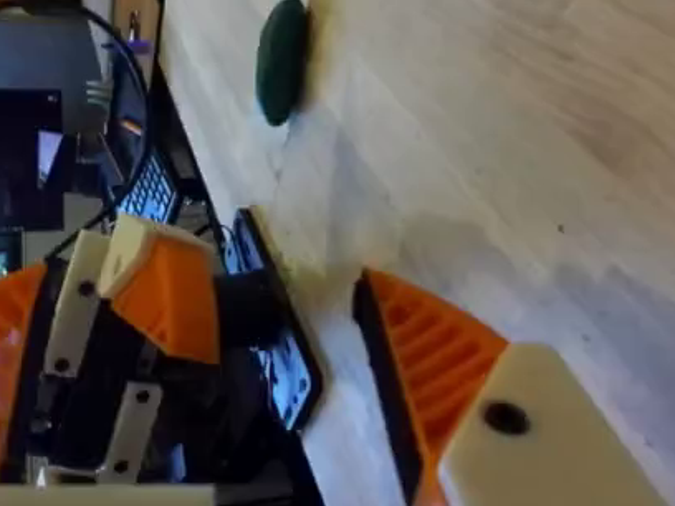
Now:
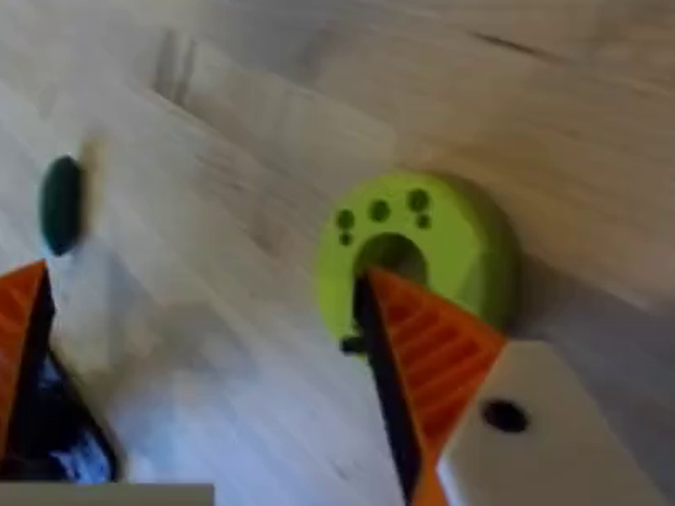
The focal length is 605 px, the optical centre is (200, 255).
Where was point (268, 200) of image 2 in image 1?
[632, 81]
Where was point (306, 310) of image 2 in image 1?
[673, 277]
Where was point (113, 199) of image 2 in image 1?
[352, 58]
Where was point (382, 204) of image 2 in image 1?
out of view
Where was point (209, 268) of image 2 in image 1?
[489, 175]
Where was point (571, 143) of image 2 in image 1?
out of view
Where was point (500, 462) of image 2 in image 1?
on the gripper
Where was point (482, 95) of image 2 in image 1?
out of view
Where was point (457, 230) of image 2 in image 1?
out of view
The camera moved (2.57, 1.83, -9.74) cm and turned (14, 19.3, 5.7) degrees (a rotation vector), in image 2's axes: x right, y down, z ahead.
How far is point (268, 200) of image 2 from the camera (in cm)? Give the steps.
Match in image 1: (632, 81)
Lens distortion: small
Without the rotation = (632, 81) rotated by (-14, -19.3, -5.7) degrees = (357, 223)
Shift in x = 357 - 268 = 89 px
Pixels from centre = 357 - 200 = 157 px
Depth = (focal length * move right - pixels from centre * move ahead) / shift = (605 * 2.57 - 157 * (-9.74)) / 89 = (1554.85 - (-1529.18)) / 89 = 3084.03 / 89 = 34.7 cm
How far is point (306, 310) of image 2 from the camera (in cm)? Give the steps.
Match in image 1: (673, 277)
Lens distortion: small
Without the rotation = (673, 277) rotated by (-14, -19.3, -5.7) degrees = (419, 381)
Shift in x = 419 - 306 = 113 px
Pixels from centre = 419 - 200 = 219 px
Depth = (focal length * move right - pixels from centre * move ahead) / shift = (605 * 2.57 - 219 * (-9.74)) / 113 = (1554.85 - (-2133.06)) / 113 = 3687.91 / 113 = 32.6 cm
